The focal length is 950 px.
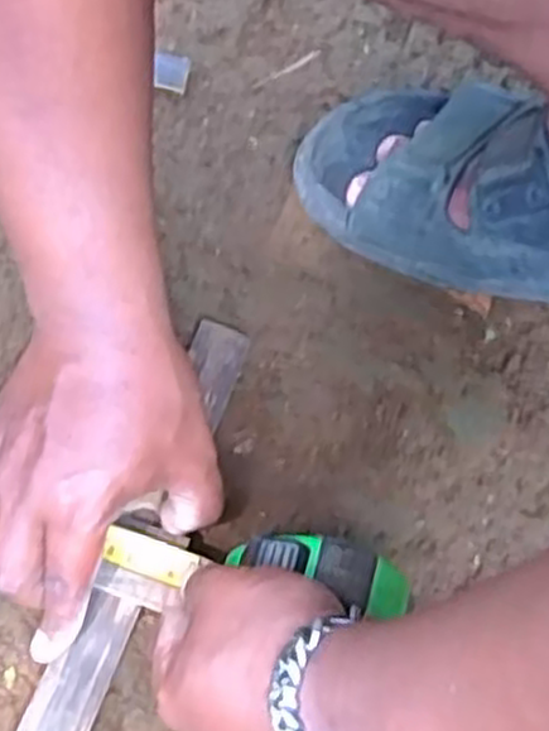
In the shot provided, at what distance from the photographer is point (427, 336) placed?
536 millimetres

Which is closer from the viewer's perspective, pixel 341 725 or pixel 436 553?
pixel 341 725

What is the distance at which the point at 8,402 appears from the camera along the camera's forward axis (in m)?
0.406

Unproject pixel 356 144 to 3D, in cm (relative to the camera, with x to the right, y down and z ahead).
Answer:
(4.6, -12.7, 57.8)

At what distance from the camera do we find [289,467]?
48.5cm

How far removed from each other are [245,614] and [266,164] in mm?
329

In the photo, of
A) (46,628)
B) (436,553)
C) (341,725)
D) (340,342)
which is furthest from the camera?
(340,342)

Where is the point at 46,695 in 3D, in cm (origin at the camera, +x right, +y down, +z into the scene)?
(-10.1, 14.6, 40.0)

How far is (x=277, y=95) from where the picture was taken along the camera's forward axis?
61.6 centimetres

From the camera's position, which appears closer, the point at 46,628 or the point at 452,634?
the point at 452,634

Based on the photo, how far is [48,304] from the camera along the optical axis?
0.387 metres

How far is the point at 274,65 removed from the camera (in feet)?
2.061

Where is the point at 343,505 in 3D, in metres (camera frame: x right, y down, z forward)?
(0.035, 0.071, 0.477)

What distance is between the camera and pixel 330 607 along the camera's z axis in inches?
13.47

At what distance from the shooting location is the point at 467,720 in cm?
24.7

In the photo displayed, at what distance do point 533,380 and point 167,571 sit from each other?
232mm

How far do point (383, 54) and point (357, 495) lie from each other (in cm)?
30.8

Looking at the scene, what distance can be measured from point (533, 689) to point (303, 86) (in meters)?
0.471

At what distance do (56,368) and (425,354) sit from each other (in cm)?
22.2

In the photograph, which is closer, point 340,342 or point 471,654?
point 471,654

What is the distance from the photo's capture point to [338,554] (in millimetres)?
383

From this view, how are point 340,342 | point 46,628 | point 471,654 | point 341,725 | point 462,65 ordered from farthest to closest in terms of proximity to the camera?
point 462,65
point 340,342
point 46,628
point 341,725
point 471,654

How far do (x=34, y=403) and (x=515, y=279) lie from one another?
278mm
